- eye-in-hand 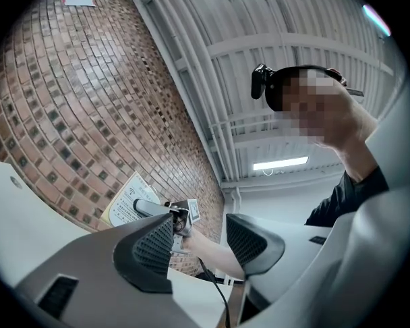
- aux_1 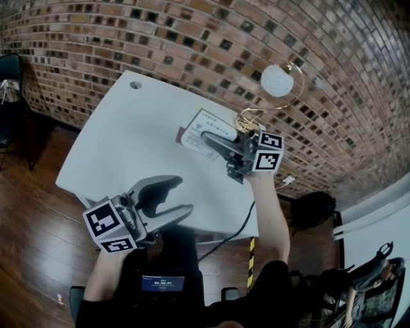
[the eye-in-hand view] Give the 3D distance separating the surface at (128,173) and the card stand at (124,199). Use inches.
20.7in.

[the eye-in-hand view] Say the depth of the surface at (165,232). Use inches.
3.6in.

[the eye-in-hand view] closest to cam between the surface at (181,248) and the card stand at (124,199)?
The card stand at (124,199).

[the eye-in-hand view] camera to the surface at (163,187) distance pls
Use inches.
33.3in.

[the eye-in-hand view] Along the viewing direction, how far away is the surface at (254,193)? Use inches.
124.3in.

